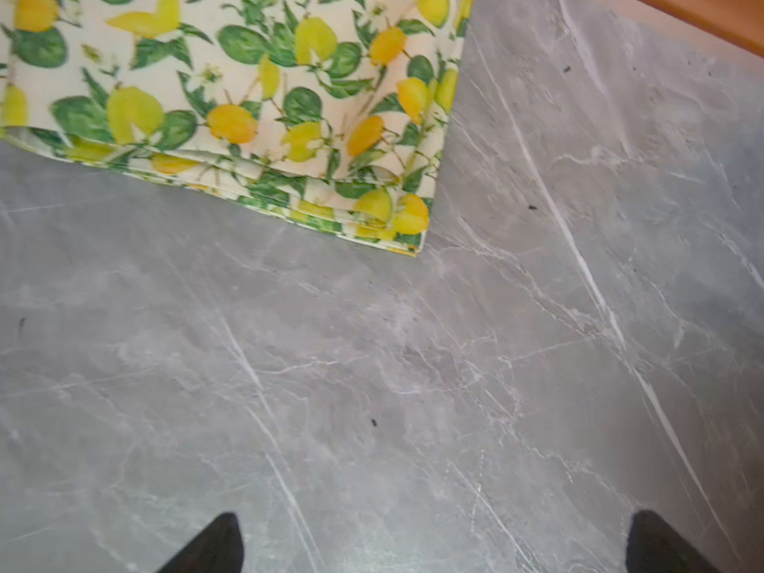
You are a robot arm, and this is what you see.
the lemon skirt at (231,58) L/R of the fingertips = left
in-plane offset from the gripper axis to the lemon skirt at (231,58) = left: 0.101 m, up: 0.090 m
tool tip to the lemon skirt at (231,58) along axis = 0.182 m
